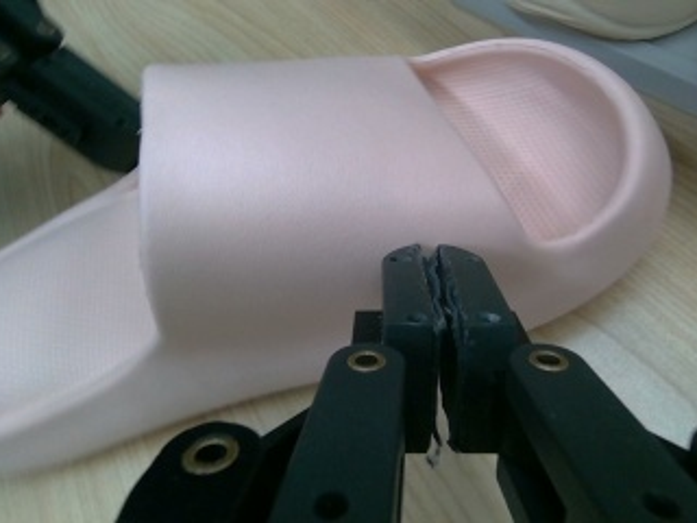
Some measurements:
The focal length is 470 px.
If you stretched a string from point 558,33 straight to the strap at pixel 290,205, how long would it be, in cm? I get 13.7cm.
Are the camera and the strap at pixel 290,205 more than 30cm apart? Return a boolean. False
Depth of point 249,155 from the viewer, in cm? 12.8cm.
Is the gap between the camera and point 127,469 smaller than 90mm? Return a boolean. False
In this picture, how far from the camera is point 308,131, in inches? It's roughly 5.1in from the lens.
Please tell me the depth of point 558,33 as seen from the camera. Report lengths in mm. Point 558,33 sits about 181mm away.
